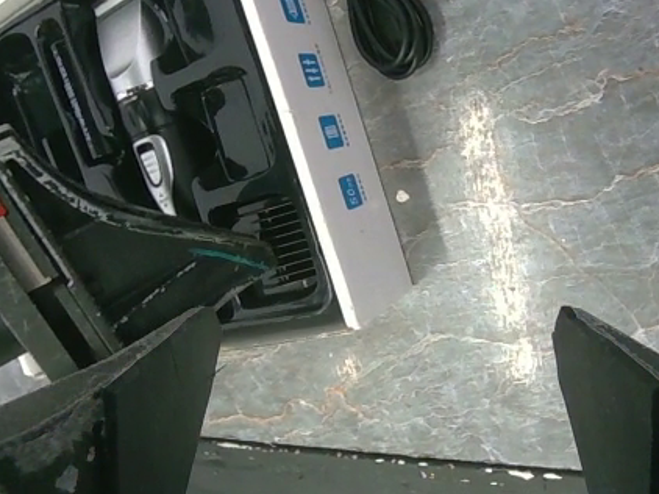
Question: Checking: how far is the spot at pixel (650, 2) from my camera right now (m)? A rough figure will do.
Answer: Roughly 0.23 m

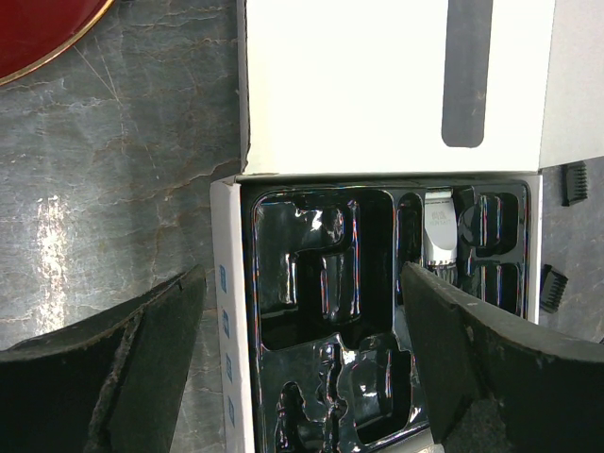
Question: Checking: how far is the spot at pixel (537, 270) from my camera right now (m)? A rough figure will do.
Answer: Roughly 0.32 m

